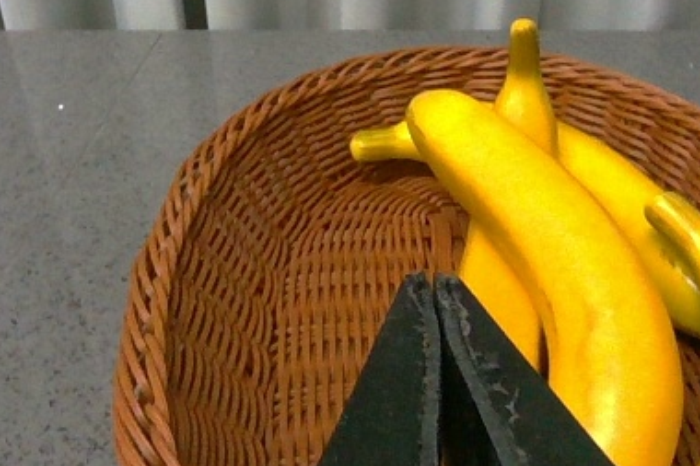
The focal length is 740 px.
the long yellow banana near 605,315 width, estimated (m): 0.037
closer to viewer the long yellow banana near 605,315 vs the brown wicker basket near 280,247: long yellow banana
